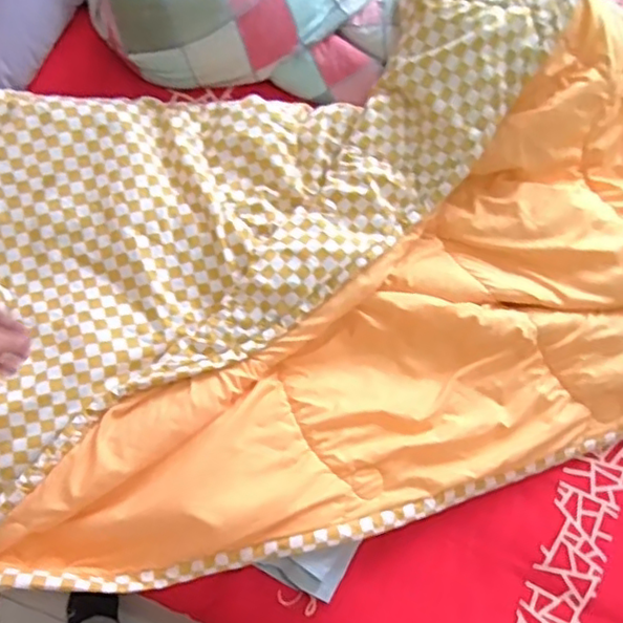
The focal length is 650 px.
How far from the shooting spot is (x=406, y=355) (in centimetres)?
117.7

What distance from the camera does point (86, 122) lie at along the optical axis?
114.4cm

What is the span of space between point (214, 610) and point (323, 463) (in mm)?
297

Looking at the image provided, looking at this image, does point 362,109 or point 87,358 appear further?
point 362,109

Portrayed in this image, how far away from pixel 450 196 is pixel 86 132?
0.67 m

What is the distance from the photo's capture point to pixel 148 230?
1.11 meters

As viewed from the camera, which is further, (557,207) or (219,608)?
(557,207)

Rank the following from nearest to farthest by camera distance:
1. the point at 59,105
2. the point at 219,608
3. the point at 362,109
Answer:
the point at 219,608, the point at 59,105, the point at 362,109

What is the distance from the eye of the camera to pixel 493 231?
126.5cm

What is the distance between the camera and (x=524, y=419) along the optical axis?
115.8 cm

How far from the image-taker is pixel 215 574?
1.01 meters

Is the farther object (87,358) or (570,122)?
(570,122)

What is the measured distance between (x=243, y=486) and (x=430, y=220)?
0.60 metres

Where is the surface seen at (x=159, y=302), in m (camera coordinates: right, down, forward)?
(-0.261, -0.010, 1.087)

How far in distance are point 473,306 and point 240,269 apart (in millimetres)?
416

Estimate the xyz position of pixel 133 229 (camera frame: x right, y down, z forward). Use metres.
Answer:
(-0.307, -0.134, 1.102)

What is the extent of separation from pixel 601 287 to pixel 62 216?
3.155ft

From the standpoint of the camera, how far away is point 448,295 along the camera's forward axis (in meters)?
1.18

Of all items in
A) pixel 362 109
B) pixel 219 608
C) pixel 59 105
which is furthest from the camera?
pixel 362 109

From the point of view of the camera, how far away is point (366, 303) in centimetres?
116.6

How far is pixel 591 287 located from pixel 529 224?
0.16 metres

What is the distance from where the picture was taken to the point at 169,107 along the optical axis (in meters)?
1.23

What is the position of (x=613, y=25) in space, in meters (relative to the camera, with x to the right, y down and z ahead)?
(0.561, -0.530, 1.341)
